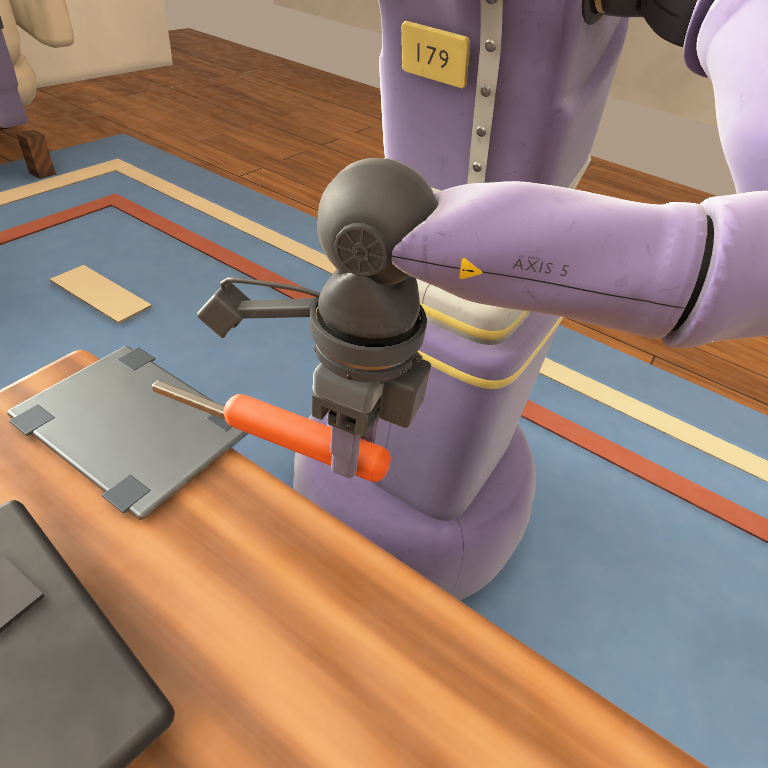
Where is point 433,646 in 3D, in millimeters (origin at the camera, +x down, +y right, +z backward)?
(206, 39, -422)

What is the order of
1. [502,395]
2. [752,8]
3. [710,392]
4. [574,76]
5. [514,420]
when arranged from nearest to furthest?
[752,8]
[574,76]
[502,395]
[514,420]
[710,392]

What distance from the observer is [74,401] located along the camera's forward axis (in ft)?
1.810

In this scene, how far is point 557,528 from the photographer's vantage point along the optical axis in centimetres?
106.1

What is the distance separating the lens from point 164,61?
3.031 metres

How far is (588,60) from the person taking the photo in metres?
0.448

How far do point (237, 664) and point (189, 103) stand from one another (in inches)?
113.33

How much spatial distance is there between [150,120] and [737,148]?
2.692 meters

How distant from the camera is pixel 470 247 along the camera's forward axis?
0.801 ft

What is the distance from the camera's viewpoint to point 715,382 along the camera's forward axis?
1.491 m

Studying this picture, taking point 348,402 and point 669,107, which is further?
point 669,107

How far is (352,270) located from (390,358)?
0.191ft

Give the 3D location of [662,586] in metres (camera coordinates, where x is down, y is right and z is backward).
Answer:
(0.374, 0.515, -0.994)

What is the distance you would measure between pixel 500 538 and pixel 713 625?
458mm

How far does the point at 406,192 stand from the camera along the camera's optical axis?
0.832 feet

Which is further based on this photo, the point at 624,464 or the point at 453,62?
the point at 624,464

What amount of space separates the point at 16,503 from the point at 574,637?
2.781ft

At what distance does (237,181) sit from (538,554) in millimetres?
1750

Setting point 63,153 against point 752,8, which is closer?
point 752,8

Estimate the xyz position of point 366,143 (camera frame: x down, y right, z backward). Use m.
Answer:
(-1.128, -0.082, -2.522)

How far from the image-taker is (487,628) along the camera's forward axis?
1.437ft

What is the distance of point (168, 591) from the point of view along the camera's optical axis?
43.0 cm

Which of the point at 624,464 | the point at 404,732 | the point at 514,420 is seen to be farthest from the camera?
the point at 624,464
